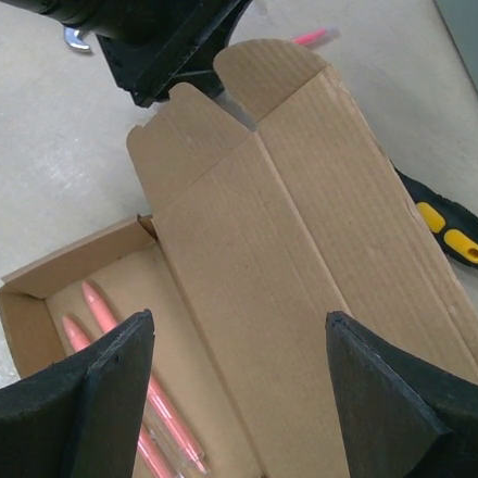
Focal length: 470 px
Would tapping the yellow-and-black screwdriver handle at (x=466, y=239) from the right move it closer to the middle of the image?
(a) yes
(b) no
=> a
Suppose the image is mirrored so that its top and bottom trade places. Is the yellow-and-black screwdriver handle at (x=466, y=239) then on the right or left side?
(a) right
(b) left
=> a
